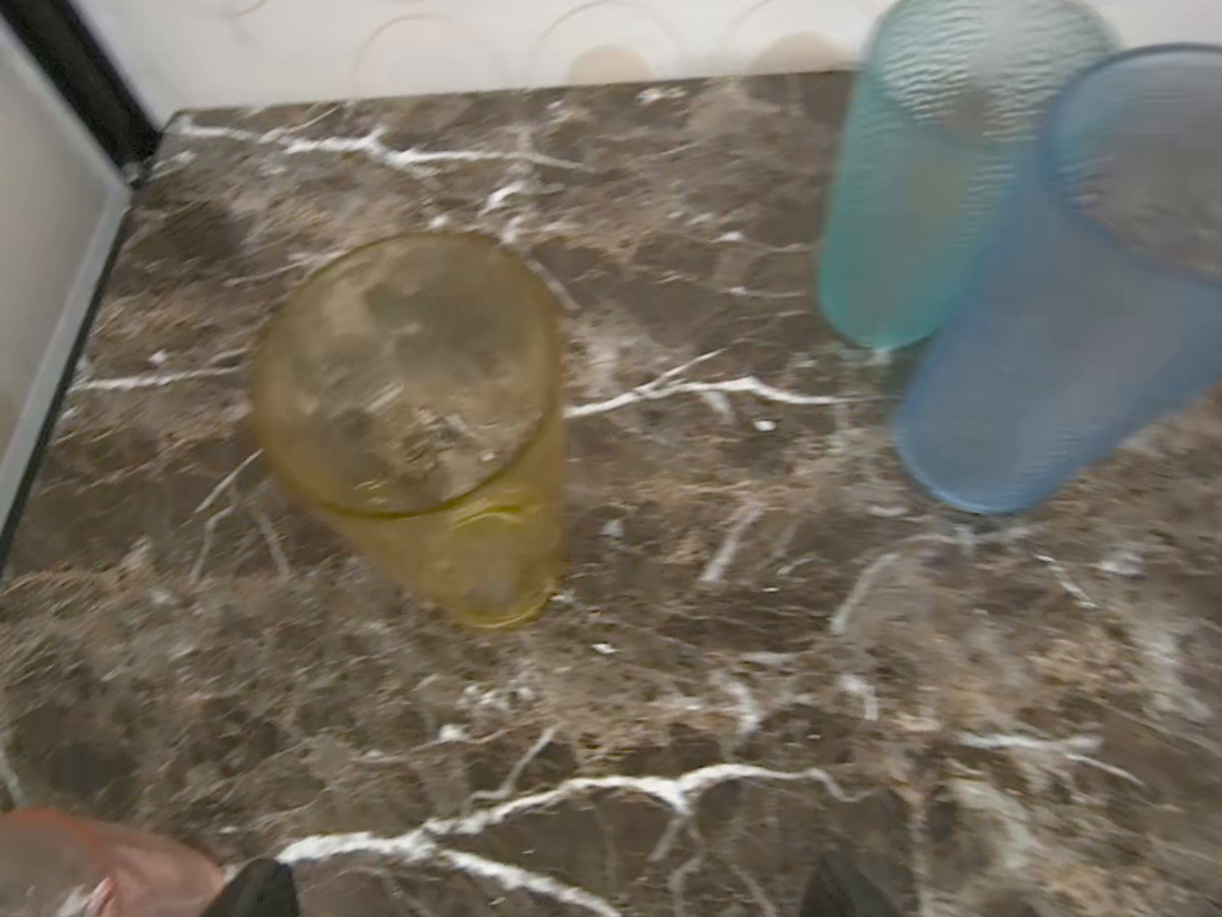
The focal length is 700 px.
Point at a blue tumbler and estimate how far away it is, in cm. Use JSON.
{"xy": [1211, 198], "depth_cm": 21.0}
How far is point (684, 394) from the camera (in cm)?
32.9
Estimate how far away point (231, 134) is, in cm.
43.8
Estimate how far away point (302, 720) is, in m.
0.29
